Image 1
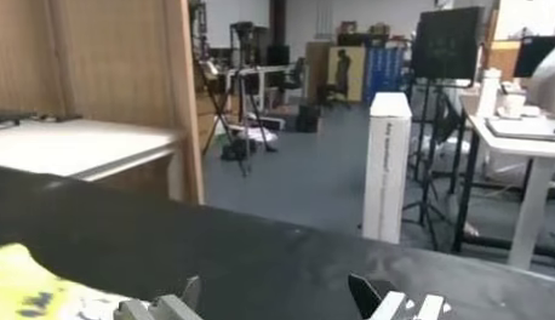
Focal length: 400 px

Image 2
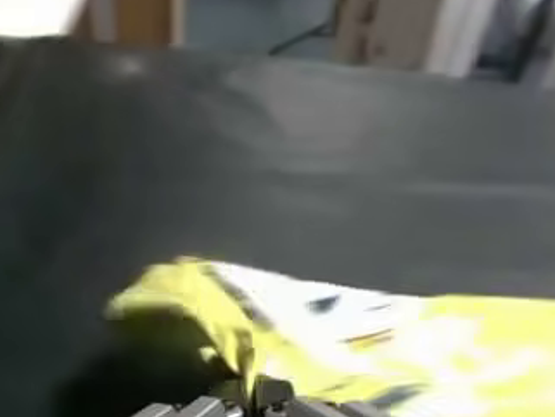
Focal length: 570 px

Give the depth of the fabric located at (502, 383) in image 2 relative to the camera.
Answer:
about 29 cm
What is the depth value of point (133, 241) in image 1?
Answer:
about 58 cm
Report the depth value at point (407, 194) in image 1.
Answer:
about 314 cm
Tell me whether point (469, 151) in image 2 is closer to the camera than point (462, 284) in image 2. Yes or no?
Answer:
no
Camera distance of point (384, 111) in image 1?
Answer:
about 123 cm
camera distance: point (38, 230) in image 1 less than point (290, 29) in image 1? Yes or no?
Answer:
yes
